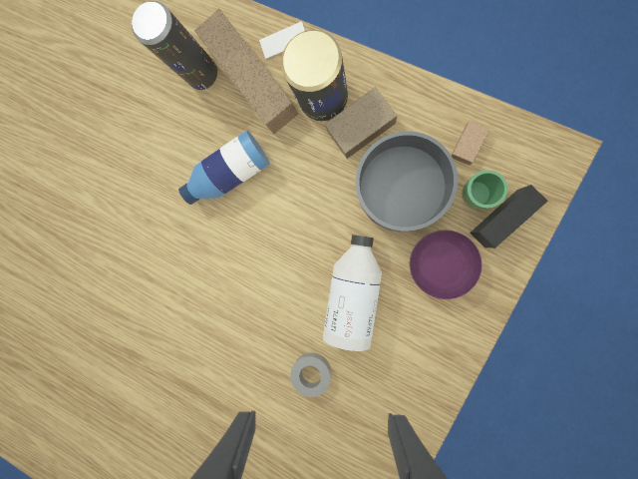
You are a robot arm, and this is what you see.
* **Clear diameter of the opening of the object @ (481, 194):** 0.040 metres
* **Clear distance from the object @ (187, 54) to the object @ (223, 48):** 0.006 metres
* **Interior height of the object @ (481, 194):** 0.044 metres
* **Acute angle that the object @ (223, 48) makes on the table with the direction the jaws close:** 52°
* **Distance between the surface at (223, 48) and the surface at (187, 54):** 0.059 metres
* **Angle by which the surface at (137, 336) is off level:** 0°
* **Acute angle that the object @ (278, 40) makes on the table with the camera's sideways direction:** 19°
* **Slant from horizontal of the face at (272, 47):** 0°
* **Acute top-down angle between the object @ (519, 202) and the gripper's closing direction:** 44°
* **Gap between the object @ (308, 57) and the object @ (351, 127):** 0.009 metres
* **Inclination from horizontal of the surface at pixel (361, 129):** 0°
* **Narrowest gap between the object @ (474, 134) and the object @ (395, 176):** 0.014 metres
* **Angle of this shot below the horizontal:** 81°
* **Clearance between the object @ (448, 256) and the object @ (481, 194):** 0.038 metres
